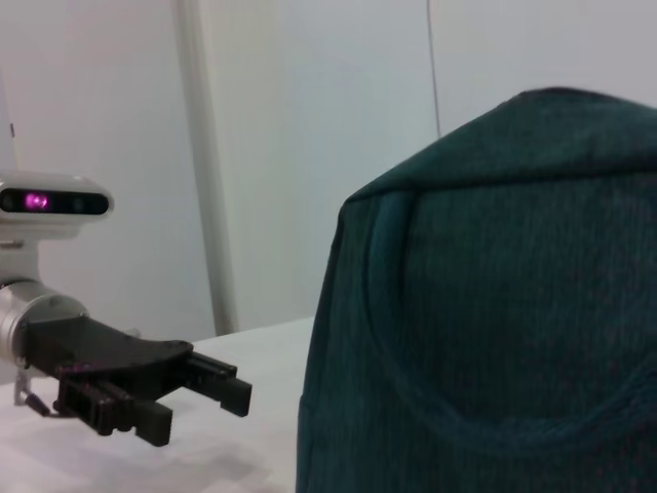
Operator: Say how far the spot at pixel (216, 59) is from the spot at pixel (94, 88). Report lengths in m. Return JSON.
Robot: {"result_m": 0.29}
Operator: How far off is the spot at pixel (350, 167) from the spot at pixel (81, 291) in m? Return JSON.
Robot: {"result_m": 0.81}
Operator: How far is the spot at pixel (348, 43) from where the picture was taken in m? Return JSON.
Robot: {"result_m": 0.87}
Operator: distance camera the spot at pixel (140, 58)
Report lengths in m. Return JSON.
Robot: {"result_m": 1.33}
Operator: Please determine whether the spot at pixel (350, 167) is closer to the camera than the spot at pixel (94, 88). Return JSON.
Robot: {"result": true}
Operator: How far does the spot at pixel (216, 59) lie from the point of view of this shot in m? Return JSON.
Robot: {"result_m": 1.24}
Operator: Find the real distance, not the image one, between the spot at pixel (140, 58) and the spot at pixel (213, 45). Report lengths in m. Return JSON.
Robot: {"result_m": 0.20}
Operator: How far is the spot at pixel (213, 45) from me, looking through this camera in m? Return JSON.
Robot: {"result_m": 1.24}
